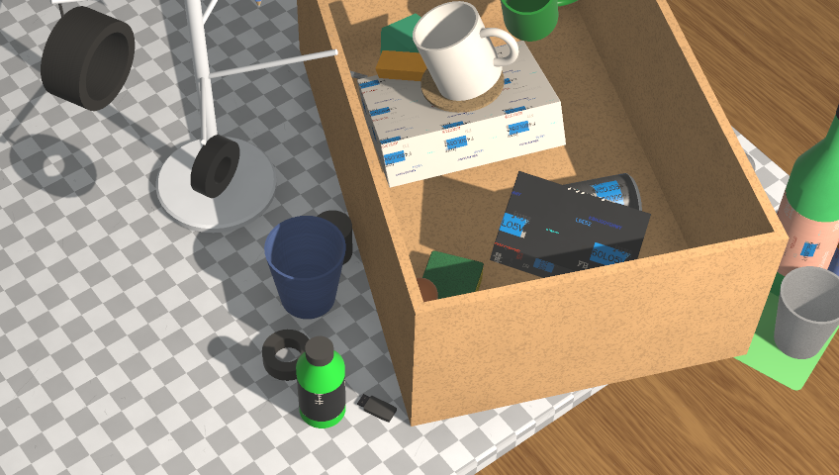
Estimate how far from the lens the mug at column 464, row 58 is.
5.5 feet
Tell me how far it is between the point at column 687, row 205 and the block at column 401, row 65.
1.3 feet
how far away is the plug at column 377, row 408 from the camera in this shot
5.4 feet
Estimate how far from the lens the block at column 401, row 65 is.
5.9 feet
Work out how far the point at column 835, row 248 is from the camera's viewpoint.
5.6 feet
